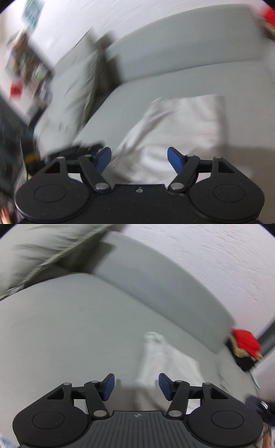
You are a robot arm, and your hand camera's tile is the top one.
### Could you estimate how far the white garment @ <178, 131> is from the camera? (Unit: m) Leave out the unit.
0.288

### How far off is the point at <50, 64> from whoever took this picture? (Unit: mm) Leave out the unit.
1284

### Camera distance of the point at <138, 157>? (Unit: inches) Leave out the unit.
11.5

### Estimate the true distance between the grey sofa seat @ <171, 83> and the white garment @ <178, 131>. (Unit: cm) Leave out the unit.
23.6

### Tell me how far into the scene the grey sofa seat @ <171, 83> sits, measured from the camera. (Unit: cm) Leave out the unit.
45.7

